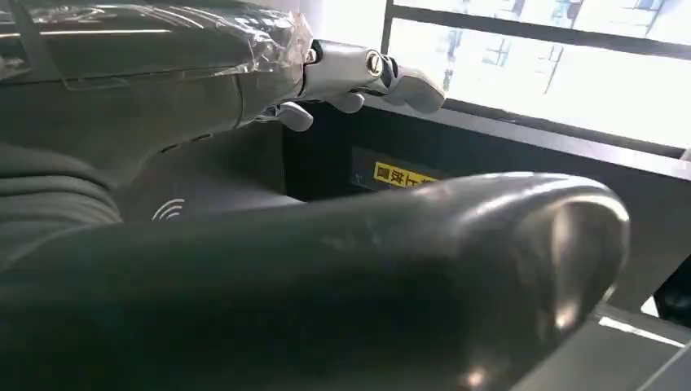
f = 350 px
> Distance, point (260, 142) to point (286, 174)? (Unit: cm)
They're about 6.7 centimetres apart.
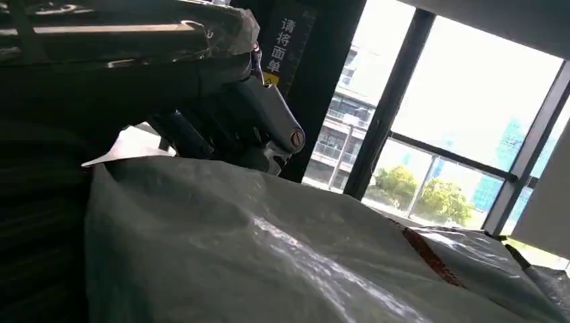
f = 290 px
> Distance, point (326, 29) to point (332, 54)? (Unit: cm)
They're about 2.7 centimetres apart.
